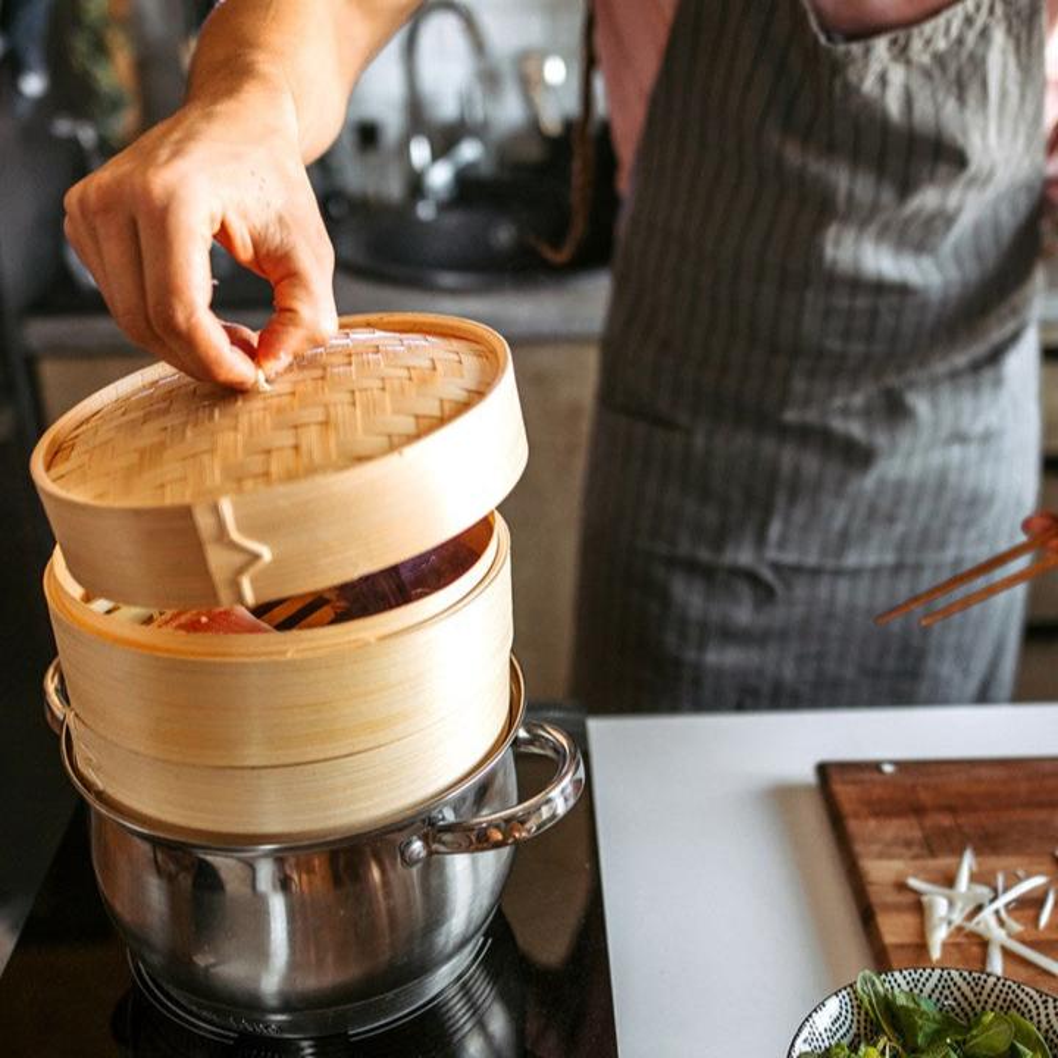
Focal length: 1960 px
the woven bamboo lid seen at (287, 468) distance to camera: 31.0 inches
est. length of the woven bamboo lid seen at (287, 468): 7.7 inches
the lower steamer tier seen at (291, 704) longest visible dimension: 7.6 inches
the bamboo steamer seen at (282, 538) z-depth: 30.5 inches
